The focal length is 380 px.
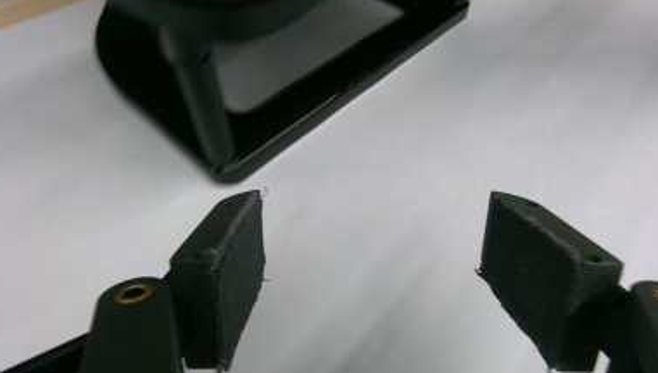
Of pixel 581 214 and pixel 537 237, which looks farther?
pixel 581 214

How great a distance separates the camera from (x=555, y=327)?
0.235 feet

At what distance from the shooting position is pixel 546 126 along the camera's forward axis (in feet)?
0.81

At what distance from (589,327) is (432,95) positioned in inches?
8.50

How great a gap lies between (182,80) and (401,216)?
12.8 cm

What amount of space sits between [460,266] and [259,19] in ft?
0.49

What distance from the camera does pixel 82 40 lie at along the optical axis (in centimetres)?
29.2

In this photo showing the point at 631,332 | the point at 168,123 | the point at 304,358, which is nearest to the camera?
the point at 631,332

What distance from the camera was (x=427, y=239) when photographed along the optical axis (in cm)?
19.9

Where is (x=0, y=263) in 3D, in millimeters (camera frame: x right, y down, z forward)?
(-161, 38, 188)

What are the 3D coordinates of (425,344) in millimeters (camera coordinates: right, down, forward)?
(44, 72, 168)

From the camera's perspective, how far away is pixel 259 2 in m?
0.14

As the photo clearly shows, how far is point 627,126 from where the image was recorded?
250 millimetres

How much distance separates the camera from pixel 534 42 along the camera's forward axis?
0.992 ft

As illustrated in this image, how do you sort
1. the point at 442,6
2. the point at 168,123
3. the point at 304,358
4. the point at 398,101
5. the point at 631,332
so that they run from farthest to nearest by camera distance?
the point at 442,6 > the point at 398,101 > the point at 168,123 > the point at 304,358 > the point at 631,332

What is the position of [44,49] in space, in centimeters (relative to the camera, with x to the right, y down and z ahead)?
(-21.1, -10.2, 28.4)

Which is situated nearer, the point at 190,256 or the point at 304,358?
the point at 190,256

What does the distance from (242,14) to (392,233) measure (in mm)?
126

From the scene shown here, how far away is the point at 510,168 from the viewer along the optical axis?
0.746 feet

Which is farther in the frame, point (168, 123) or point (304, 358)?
point (168, 123)

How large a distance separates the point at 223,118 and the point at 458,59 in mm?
194

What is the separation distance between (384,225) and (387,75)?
0.411 ft

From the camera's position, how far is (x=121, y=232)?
199 mm
